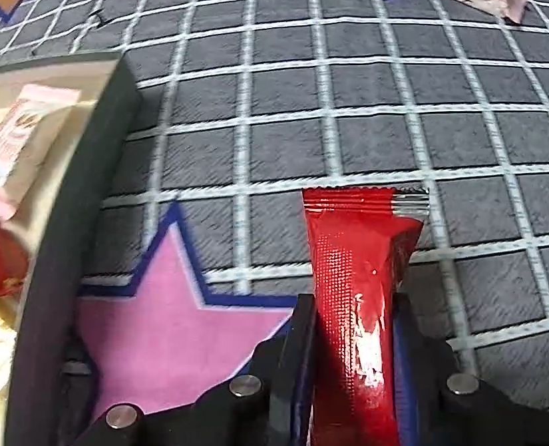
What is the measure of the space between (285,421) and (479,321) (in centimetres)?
10.5

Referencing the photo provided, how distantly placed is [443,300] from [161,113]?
0.536ft

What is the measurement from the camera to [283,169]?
0.598 feet

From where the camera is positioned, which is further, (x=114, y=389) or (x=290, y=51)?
(x=290, y=51)

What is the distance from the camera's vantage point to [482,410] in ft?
0.21

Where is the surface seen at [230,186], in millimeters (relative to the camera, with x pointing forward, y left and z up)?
(181, 20, 16)

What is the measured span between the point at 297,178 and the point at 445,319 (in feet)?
0.28

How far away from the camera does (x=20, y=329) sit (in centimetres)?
12.2

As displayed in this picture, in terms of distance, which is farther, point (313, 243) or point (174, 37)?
point (174, 37)

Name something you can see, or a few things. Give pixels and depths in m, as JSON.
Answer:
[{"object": "red snack packet", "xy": [361, 323], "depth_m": 0.102}, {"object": "tray", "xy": [95, 177], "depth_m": 0.172}]

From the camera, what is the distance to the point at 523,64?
0.660 ft

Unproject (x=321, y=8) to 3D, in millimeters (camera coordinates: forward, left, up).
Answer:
(233, -26, 135)

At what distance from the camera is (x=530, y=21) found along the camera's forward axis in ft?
0.72

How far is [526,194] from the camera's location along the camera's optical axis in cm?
16.4

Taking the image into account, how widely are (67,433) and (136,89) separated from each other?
0.17m

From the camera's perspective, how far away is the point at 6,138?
0.18m

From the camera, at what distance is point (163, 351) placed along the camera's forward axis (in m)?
0.15

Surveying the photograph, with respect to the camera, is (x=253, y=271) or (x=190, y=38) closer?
(x=253, y=271)
